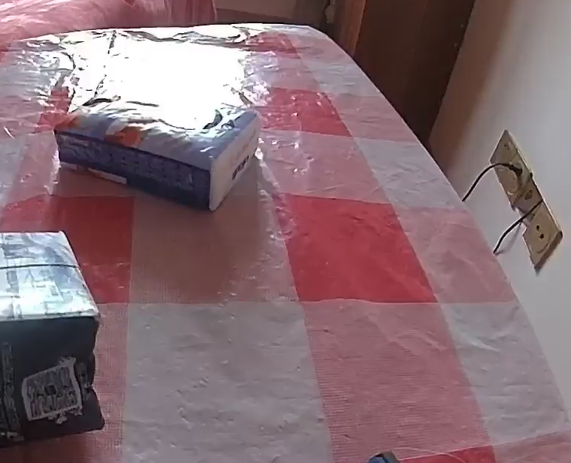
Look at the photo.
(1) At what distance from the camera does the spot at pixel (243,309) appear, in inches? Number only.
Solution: 5.8
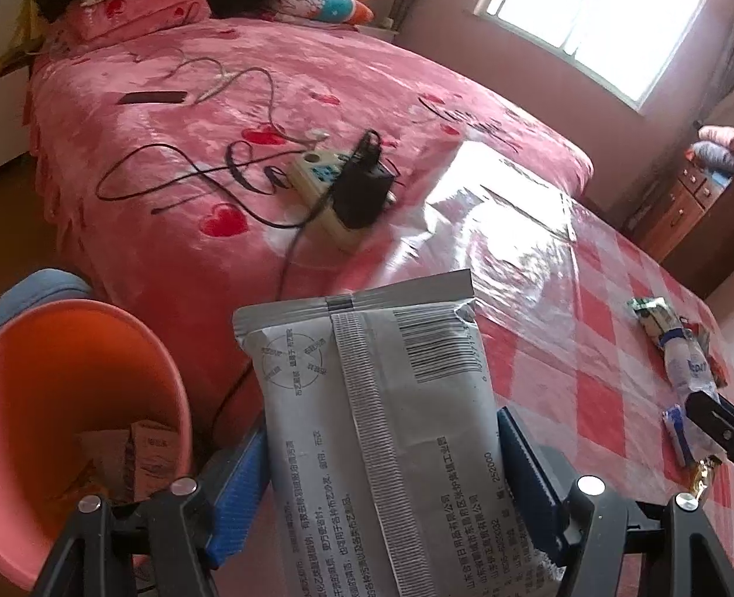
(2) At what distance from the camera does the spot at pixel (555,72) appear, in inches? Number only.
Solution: 75.2
